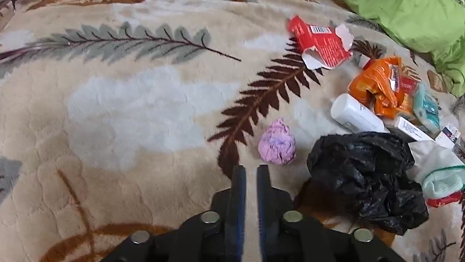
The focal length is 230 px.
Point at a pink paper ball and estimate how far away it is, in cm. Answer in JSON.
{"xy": [277, 142], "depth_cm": 17.2}
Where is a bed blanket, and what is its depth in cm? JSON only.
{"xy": [123, 103], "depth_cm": 14.9}
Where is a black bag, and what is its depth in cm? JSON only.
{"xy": [363, 177], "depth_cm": 12.2}
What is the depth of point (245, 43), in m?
0.240
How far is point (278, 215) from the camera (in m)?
0.080
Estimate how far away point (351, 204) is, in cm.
11.9
